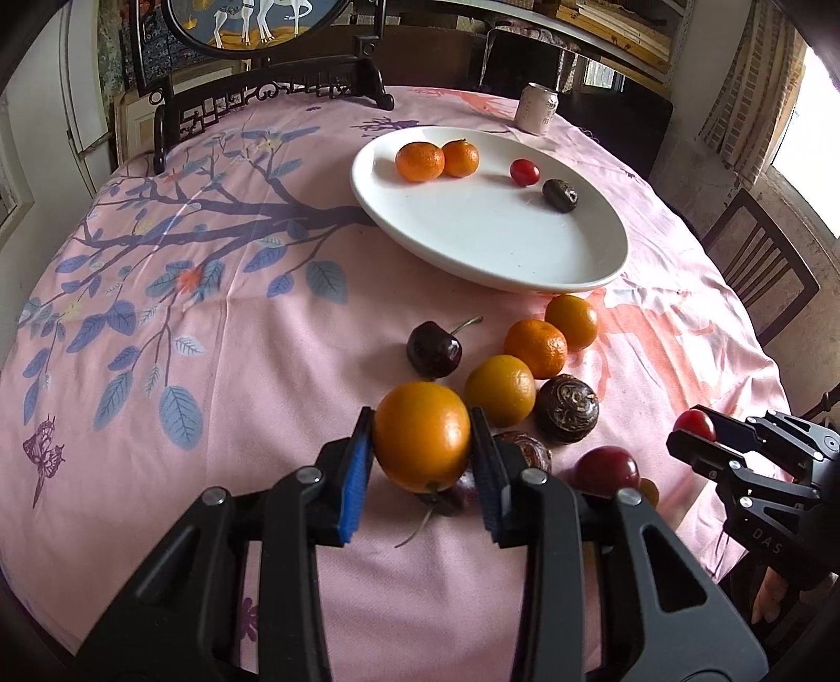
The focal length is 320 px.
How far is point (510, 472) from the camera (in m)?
0.080
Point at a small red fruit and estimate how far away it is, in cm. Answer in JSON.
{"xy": [525, 172], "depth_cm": 29.6}
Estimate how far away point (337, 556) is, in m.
0.118
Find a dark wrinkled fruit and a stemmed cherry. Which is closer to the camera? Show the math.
Dark wrinkled fruit: at (559, 195), depth: about 28.3 cm
Stemmed cherry: at (434, 350), depth: about 16.6 cm
Comparison: 16.6 < 28.3
Answer: stemmed cherry
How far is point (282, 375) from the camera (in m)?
0.166
